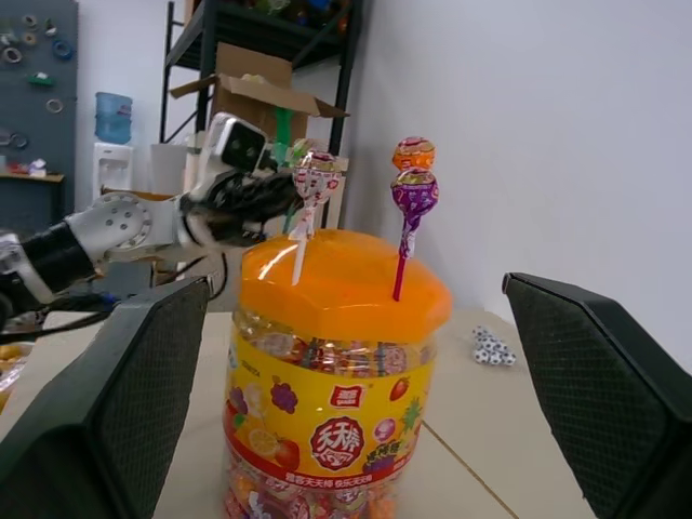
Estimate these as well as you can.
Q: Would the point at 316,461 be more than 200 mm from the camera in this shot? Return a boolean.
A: true
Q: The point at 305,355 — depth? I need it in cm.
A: about 23.8 cm
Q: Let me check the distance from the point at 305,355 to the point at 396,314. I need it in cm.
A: about 5.5 cm
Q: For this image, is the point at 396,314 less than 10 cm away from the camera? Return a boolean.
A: false
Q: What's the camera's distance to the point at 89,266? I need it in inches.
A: about 14.6 in
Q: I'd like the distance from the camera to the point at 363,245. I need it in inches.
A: about 11.5 in
